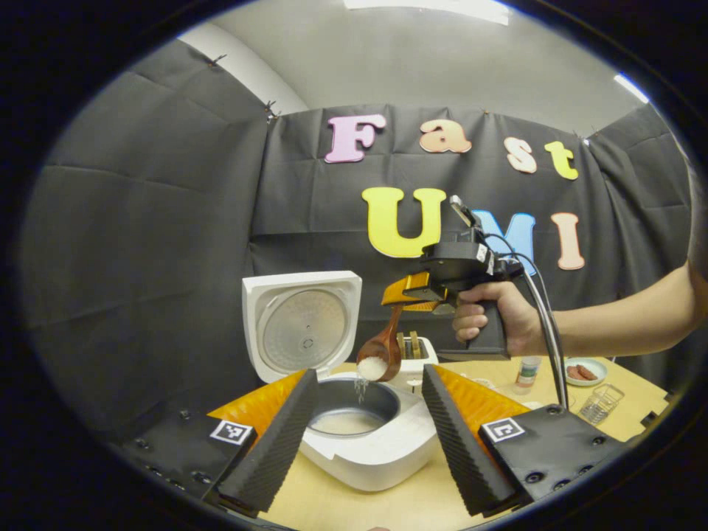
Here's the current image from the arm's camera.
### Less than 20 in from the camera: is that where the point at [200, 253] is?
no

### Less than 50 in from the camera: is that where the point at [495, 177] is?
yes

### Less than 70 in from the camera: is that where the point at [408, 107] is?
yes

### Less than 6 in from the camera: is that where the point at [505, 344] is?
no

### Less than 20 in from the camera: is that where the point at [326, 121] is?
no

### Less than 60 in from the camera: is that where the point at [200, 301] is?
yes

